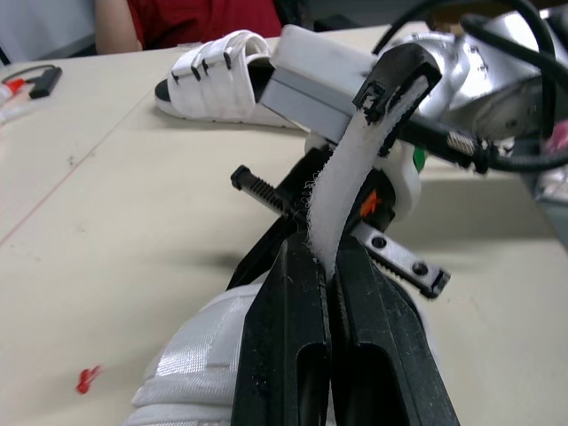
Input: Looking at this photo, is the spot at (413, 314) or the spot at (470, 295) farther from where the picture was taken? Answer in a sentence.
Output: That would be the spot at (470, 295).
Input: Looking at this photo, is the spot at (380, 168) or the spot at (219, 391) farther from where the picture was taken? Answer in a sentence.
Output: That would be the spot at (380, 168).
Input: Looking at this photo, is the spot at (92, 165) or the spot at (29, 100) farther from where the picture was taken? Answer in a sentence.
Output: That would be the spot at (29, 100).
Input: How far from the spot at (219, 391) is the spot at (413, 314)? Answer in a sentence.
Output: It's about 5.0 centimetres.
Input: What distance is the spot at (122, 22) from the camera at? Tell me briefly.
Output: Estimated at 82.3 centimetres.
